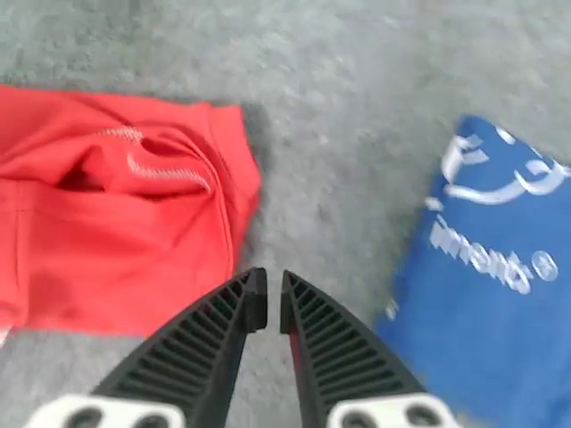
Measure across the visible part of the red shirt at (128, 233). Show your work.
Real size ≈ 13.4 cm
Opposite edges: (126, 333), (131, 96)
Size in pixels = sqrt((131 - 126)^2 + (333 - 96)^2) = 237 px
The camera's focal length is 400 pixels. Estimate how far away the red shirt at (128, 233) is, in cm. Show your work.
Distance = focal length * real size / size in pixels = 400 * 13.4 / 237 = 22.6 cm
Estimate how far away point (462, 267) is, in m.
0.244
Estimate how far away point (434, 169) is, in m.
0.271
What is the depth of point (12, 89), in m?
0.223
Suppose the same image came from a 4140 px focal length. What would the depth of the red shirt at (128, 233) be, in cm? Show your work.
Distance = focal length * real size / size in pixels = 4140 * 13.4 / 237 = 234.1 cm
